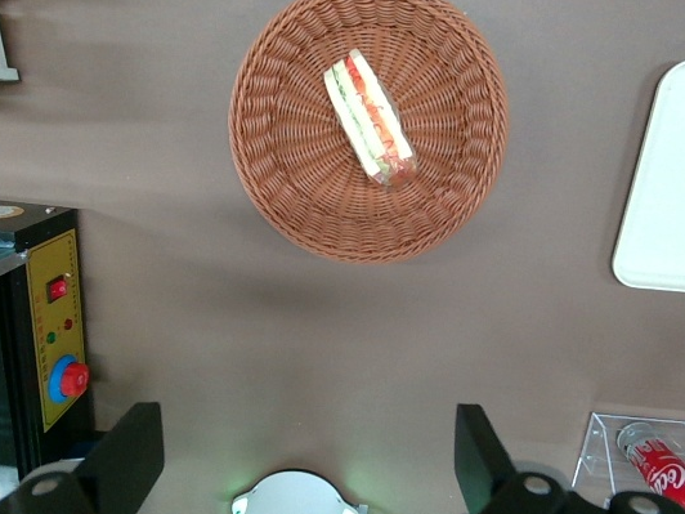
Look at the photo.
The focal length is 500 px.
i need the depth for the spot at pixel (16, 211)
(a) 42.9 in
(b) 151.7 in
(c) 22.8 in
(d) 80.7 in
c
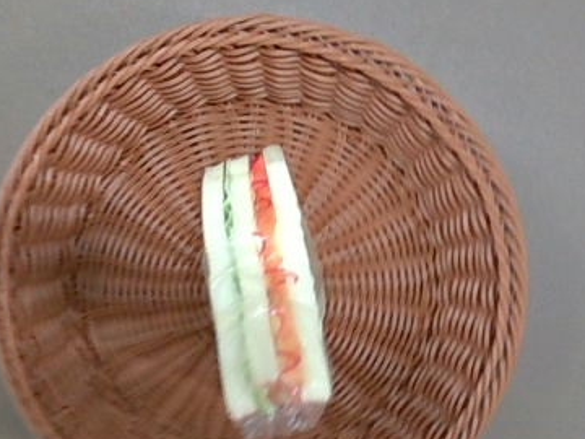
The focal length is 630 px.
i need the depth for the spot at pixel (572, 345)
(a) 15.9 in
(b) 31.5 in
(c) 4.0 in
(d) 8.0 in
a
